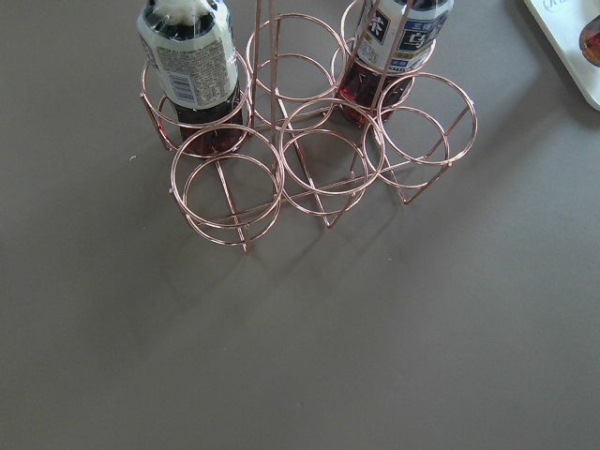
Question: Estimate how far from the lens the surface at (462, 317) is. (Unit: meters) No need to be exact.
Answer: Approximately 0.44 meters

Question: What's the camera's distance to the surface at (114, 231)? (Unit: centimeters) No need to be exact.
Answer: Approximately 43 centimeters

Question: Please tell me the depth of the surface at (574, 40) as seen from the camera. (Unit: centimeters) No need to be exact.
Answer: Approximately 55 centimeters

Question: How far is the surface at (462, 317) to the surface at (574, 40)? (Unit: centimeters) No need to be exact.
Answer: Approximately 39 centimeters

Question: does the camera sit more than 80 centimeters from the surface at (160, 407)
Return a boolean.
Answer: False

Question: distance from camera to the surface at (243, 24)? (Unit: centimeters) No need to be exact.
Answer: Approximately 51 centimeters

